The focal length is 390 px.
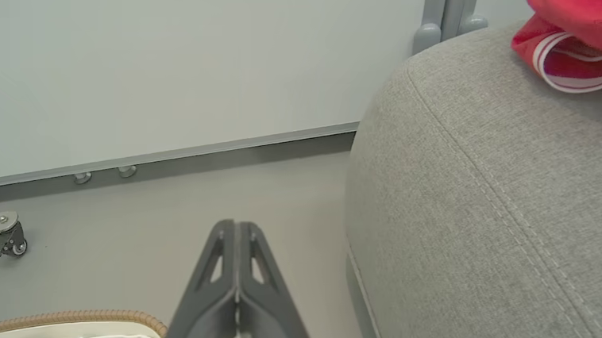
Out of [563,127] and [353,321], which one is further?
[353,321]

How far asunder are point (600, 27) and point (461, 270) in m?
0.146

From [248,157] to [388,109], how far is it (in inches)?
18.72

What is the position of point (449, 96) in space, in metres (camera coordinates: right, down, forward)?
(0.107, -0.053, 0.319)

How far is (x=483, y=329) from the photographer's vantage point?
0.224 metres

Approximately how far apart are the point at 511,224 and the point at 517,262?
0.022 m

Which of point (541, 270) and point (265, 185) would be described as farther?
point (265, 185)

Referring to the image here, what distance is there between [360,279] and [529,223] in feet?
0.754

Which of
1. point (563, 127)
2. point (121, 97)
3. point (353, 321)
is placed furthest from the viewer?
point (121, 97)

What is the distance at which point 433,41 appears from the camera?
2.130ft

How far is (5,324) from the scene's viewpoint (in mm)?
365

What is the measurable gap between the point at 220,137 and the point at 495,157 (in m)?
0.517

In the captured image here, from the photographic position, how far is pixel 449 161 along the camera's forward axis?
285 millimetres

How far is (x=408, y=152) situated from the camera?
1.048 ft

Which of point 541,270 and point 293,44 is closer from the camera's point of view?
point 541,270

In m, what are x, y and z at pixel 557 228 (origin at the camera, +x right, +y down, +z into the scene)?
(0.128, 0.031, 0.221)

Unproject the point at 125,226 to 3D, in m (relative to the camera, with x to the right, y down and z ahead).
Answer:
(-0.321, 0.106, 0.670)

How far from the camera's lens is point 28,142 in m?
0.639

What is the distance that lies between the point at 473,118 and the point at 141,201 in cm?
60.6

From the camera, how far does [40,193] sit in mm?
752

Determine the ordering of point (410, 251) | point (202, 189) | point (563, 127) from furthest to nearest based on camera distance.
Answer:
1. point (202, 189)
2. point (410, 251)
3. point (563, 127)

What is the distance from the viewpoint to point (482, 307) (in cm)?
22.7

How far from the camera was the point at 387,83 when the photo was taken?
1.281 feet
